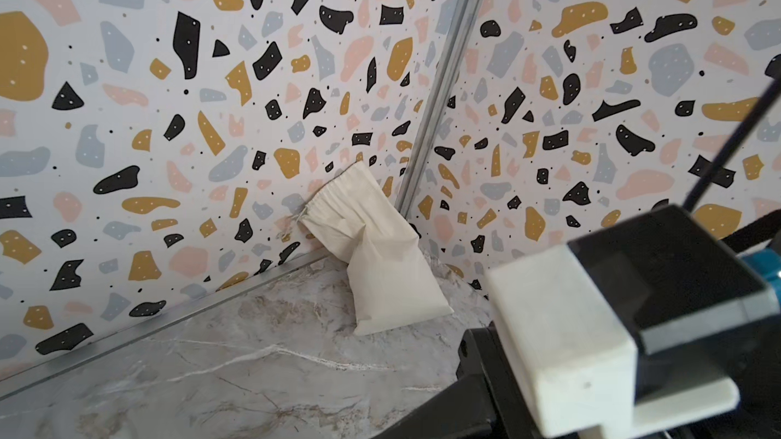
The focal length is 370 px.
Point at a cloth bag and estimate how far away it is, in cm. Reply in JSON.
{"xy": [350, 215], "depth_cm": 65.9}
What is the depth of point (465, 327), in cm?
68.9
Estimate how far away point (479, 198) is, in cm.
76.5
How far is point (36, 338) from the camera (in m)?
0.44
